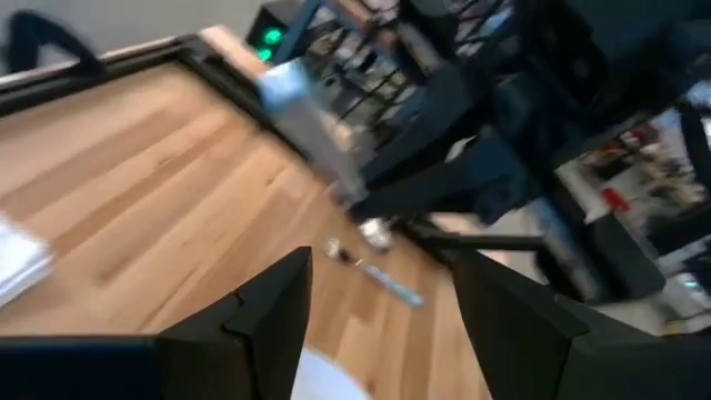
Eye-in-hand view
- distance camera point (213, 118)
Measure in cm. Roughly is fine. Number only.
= 53
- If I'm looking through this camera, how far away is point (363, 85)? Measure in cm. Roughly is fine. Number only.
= 248
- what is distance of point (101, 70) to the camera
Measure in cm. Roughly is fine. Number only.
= 42
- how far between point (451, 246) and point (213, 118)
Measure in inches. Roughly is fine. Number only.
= 17
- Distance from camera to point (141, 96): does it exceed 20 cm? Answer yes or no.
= Yes.
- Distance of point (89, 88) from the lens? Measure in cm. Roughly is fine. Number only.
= 42
